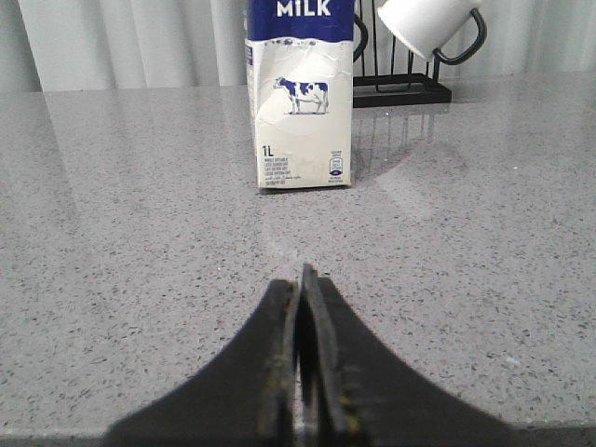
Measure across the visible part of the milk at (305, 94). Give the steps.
Real size ≈ 7.4 cm
Endpoints: (249, 94), (352, 94)
Size in the image = 352 − 249 = 103 px
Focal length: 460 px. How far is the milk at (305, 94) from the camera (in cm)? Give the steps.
Depth = focal length × real size / size in the image = 460 × 7.4 / 103 = 33.0 cm
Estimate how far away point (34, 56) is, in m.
0.725
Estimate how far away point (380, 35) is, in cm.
69.3
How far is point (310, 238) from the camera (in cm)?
29.4
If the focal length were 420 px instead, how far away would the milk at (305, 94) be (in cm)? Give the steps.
Depth = focal length × real size / size in the image = 420 × 7.4 / 103 = 30.2 cm
